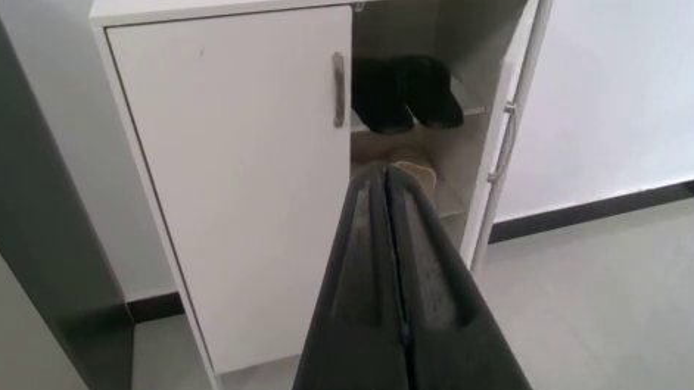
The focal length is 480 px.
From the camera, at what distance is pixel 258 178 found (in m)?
0.616

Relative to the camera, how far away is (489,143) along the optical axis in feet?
2.229

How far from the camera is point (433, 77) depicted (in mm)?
762

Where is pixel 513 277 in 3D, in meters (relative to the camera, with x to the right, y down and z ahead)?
(0.404, 0.202, 1.199)

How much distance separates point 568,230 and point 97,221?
1.129m

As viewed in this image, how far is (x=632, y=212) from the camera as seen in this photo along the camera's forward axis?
136.5 centimetres

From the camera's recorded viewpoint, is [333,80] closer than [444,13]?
Yes

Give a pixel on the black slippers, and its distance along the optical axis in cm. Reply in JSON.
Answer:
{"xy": [407, 91], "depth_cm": 74.7}

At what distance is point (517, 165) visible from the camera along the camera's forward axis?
3.907 ft

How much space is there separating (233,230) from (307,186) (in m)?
0.117

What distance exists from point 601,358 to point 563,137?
0.509 metres

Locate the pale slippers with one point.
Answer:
[419, 162]

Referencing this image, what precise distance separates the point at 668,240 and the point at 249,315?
1.140 meters

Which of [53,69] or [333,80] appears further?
[53,69]

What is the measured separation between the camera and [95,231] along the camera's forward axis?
930 mm

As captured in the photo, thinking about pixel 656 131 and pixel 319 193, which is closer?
pixel 319 193

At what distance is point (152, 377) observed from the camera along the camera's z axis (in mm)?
1011

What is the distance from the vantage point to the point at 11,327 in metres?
0.660

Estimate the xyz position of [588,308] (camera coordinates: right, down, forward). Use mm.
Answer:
(565, 267, 1151)
